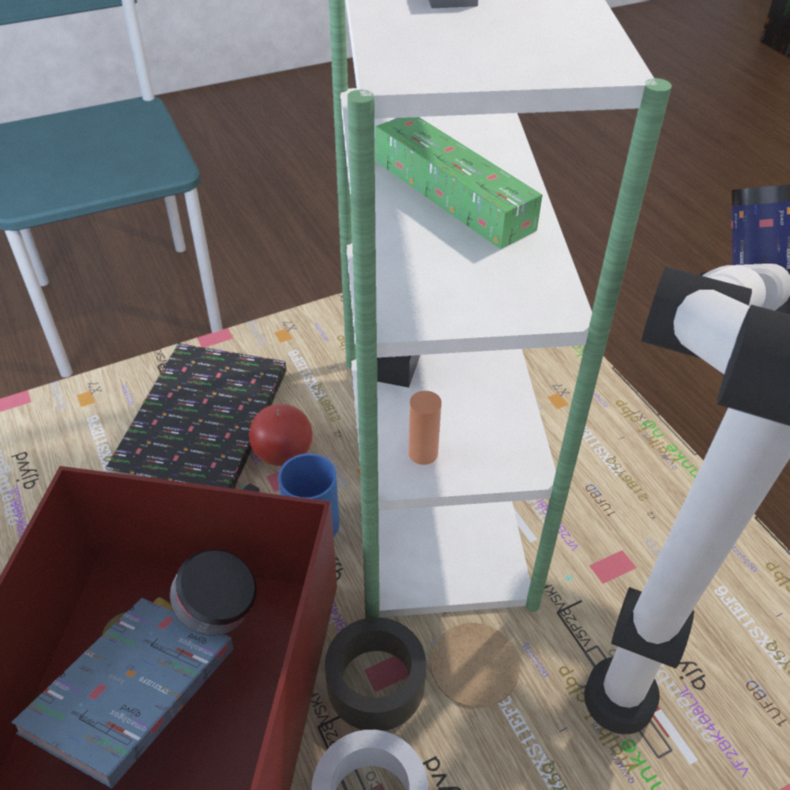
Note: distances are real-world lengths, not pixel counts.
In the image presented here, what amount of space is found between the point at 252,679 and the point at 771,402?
0.69 meters

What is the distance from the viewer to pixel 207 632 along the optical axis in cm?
88.2

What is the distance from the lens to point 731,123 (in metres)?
2.97

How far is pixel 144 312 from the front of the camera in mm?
2276

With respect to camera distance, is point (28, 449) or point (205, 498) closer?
point (205, 498)

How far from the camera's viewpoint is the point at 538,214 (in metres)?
0.78

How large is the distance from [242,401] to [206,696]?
42.0 centimetres

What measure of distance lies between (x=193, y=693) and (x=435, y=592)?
11.75 inches

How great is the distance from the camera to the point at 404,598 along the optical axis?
1003 mm

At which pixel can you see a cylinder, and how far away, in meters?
[424, 426], 0.830 meters

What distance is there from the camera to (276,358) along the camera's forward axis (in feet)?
4.26

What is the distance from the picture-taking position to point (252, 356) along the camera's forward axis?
127.3 centimetres

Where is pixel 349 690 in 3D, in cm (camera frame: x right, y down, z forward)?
(-4.7, 30.5, 89.3)

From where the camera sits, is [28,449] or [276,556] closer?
[276,556]

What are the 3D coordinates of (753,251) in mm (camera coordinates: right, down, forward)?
(337, -135, 813)

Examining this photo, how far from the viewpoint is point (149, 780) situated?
87.3cm

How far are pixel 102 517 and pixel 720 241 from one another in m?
2.07

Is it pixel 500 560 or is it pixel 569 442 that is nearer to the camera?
pixel 569 442
